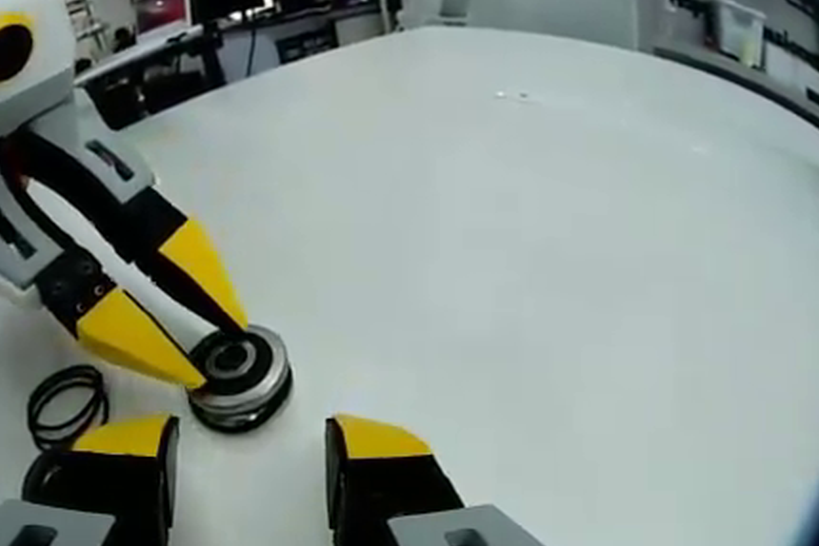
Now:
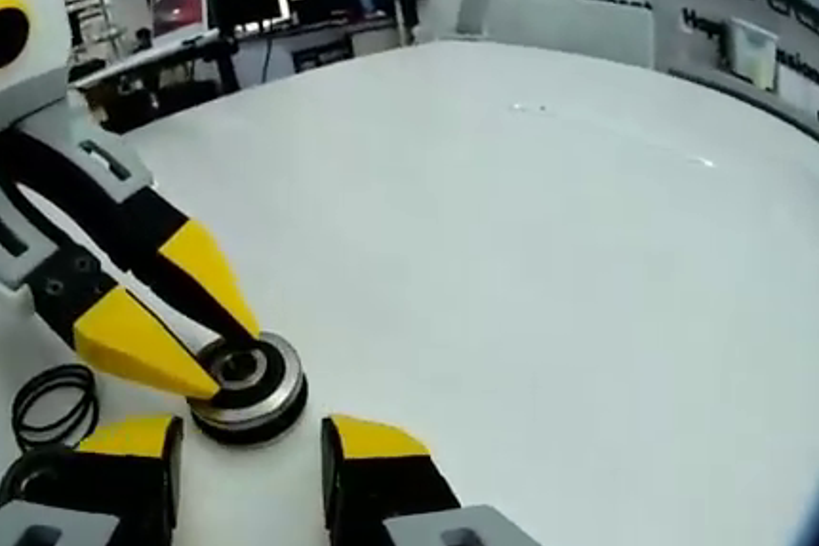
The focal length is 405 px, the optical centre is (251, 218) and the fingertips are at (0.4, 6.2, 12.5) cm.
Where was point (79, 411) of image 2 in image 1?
[90, 409]
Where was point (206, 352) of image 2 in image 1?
[203, 346]
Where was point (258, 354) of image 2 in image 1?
[248, 345]
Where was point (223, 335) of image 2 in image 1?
[219, 327]
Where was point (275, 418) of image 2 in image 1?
[264, 404]
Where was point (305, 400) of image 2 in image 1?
[291, 385]
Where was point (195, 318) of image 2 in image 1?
[194, 311]
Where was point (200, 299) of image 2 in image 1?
[197, 295]
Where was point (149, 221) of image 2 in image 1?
[151, 220]
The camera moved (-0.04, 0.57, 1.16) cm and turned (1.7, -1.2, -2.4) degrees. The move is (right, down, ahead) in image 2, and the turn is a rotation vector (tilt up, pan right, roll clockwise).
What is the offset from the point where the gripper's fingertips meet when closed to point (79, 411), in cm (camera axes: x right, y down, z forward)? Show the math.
Same point in image 1: (90, 409)
Lens distortion: too large to triangulate
Depth by eye ≈ 14.4 cm
Right of the camera ≈ -7.2 cm
Down from the camera ≈ 8.1 cm
From the fingertips = (right, down, depth) − fingertips = (-7.2, 8.1, 14.4) − (0.4, 6.2, 12.5) = (-7.6, 1.9, 1.9) cm
If I closed now, would that point be between the fingertips? no
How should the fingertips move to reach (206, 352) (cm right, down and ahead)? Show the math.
Same point in image 1: (203, 346)
Lens distortion: small
Without the rotation = (203, 346) rotated by (-1.7, 1.2, 2.4) degrees = (206, 357)
Shift in y = 357 − 352 = 5 px, too small to triangulate
Depth by eye ≈ 14.2 cm
Right of the camera ≈ -1.6 cm
Down from the camera ≈ 4.9 cm
From the fingertips = (right, down, depth) − fingertips = (-1.6, 4.9, 14.2) − (0.4, 6.2, 12.5) = (-2.0, -1.3, 1.7) cm
If I closed now, would that point be between the fingertips? no
